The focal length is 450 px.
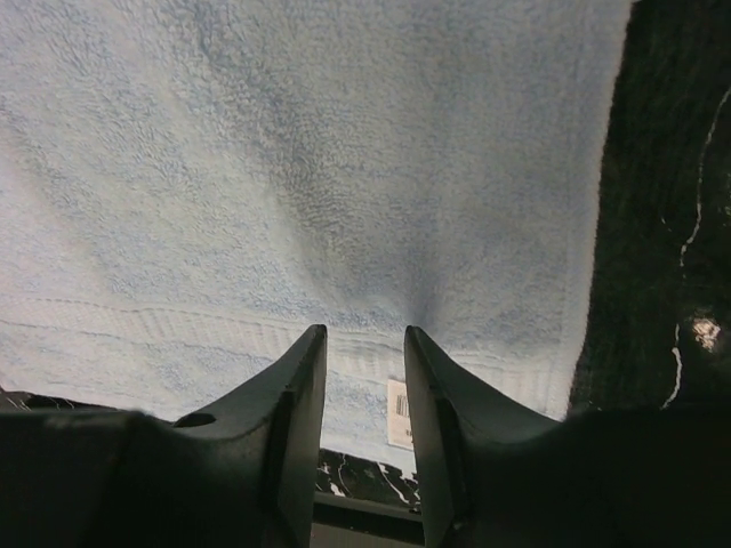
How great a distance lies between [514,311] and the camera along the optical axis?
5.84 inches

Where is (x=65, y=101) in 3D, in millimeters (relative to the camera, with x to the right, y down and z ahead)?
(-101, -59, 146)

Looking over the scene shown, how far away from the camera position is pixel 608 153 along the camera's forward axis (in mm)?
114

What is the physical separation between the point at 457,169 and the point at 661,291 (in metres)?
0.07

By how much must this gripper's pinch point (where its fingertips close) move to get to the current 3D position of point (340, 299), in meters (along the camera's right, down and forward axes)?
(-0.009, -0.012, 0.019)

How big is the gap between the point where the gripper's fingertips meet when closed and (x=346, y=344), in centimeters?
3.4

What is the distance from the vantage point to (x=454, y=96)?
0.12 meters

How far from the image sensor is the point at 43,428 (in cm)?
3.4

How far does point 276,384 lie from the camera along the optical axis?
0.10 m

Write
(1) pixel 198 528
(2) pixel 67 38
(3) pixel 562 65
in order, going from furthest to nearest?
(2) pixel 67 38
(3) pixel 562 65
(1) pixel 198 528

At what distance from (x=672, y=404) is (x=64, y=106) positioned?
0.762 feet

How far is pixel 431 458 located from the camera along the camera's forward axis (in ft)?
0.26

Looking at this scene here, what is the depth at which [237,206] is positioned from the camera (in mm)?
156

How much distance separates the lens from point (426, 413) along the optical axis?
0.08 metres

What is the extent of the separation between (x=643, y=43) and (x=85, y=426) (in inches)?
4.82

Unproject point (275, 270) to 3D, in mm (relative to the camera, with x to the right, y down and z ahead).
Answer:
(-36, -3, 169)

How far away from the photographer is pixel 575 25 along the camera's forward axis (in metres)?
0.10

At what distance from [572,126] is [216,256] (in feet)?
0.42

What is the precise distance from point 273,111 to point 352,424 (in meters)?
0.15

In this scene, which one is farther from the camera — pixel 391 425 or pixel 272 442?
pixel 391 425

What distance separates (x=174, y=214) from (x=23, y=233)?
8.4 centimetres

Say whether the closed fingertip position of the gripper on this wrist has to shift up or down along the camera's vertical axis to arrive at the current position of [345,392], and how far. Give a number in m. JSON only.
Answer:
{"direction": "down", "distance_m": 0.031}

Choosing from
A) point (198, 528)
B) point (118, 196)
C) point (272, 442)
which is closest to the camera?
point (198, 528)

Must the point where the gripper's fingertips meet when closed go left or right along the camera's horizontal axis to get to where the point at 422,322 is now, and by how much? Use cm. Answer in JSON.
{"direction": "right", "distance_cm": 2.0}

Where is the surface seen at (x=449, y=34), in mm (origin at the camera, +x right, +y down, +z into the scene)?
(19, -59, 107)

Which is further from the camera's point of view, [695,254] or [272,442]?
[695,254]

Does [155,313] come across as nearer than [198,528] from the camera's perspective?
No
